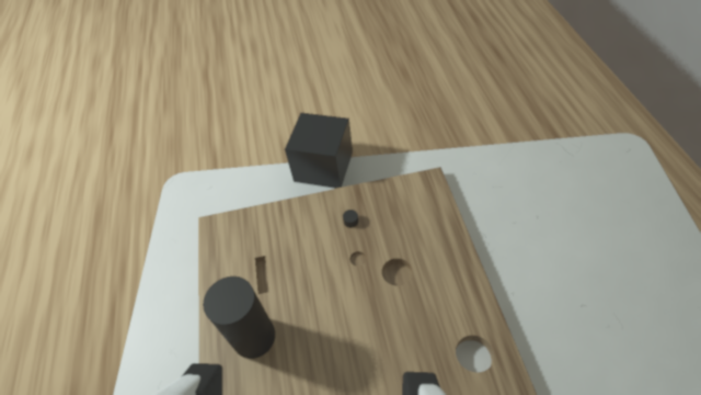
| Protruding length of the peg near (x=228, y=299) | 5 cm |
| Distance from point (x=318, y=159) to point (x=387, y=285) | 10 cm |
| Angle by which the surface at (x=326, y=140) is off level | 0° |
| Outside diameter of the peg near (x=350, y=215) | 1 cm |
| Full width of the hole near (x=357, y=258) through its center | 1 cm |
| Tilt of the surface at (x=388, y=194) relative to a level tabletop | 0° |
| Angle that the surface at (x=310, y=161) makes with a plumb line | 0° |
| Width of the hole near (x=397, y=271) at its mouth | 2 cm |
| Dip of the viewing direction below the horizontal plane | 53° |
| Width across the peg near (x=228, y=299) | 3 cm |
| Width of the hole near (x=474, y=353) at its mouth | 2 cm |
